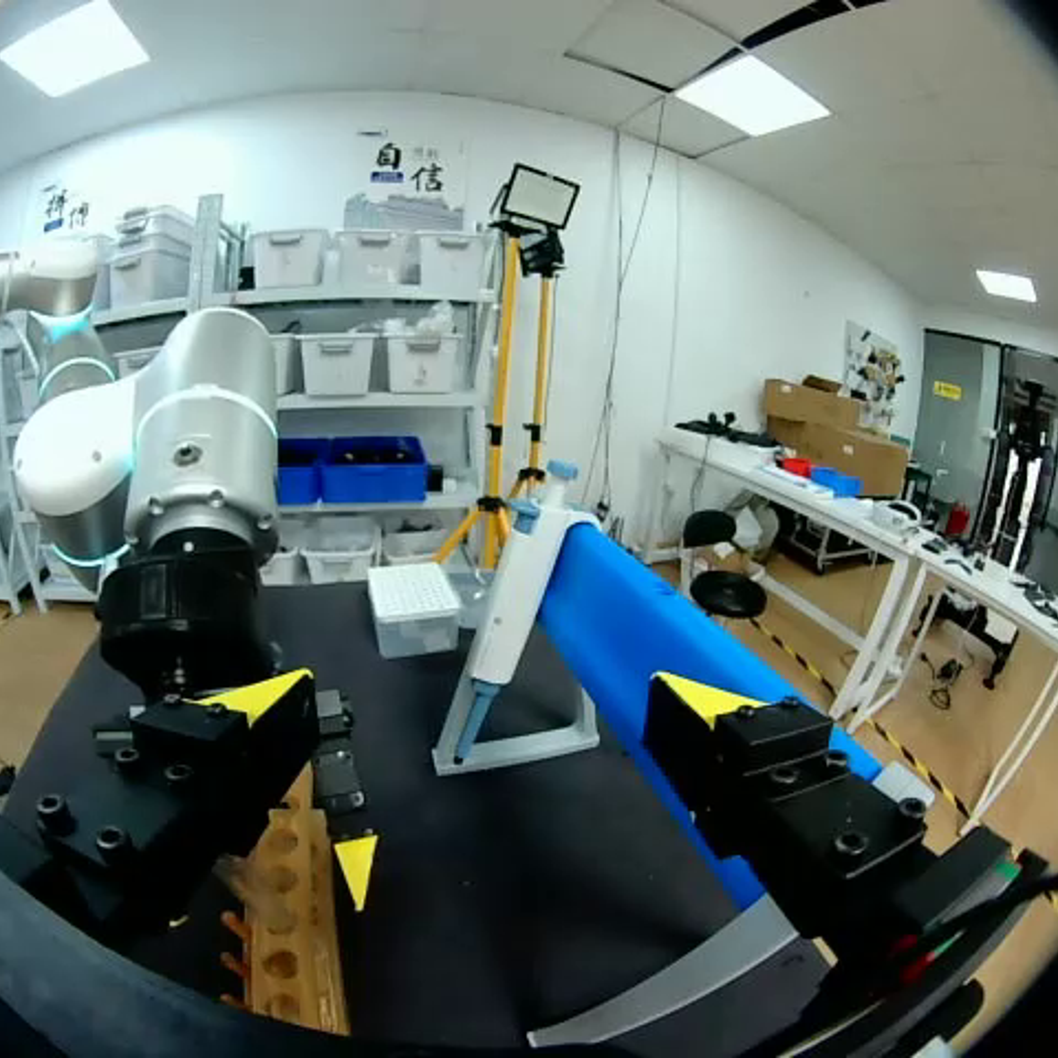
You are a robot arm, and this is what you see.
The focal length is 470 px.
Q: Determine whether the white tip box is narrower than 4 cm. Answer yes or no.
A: no
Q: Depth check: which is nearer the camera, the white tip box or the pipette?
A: pipette
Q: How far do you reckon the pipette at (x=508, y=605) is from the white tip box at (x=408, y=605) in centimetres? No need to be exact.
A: 31
